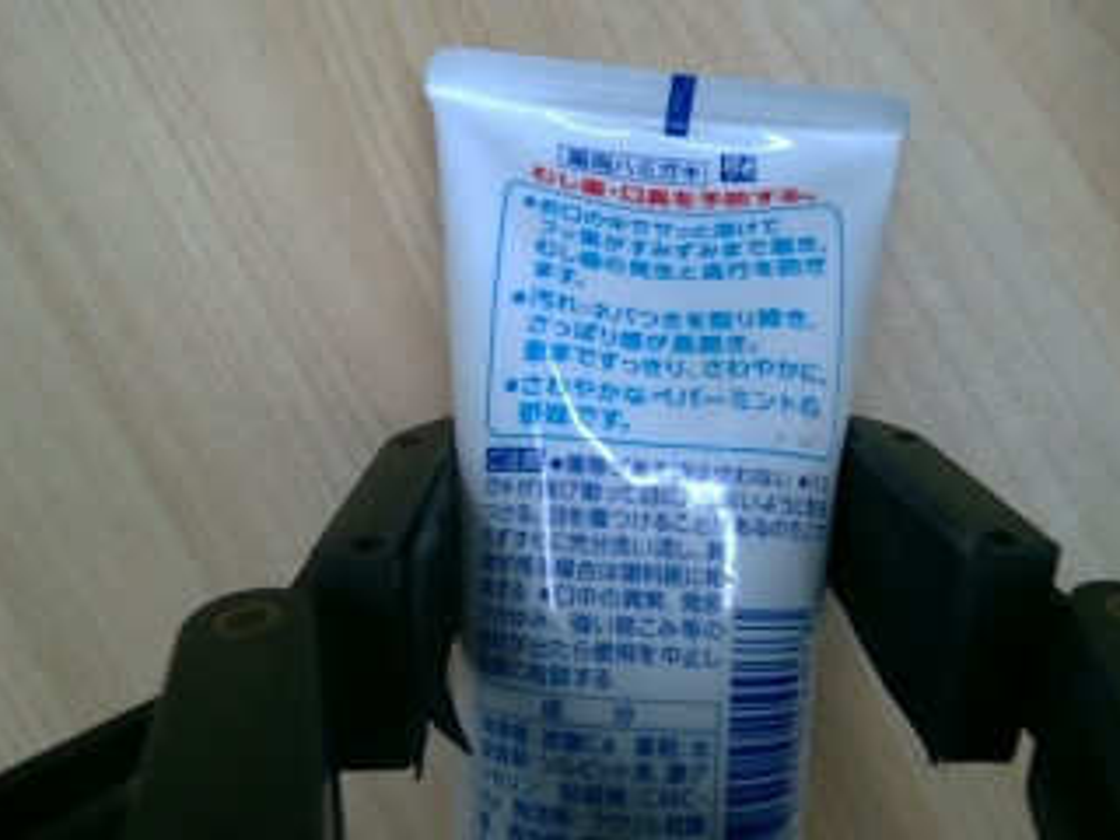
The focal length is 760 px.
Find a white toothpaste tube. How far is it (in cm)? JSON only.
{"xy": [659, 316], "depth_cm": 7.9}
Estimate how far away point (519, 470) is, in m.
0.078
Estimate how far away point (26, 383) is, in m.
0.107
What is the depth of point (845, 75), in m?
0.106
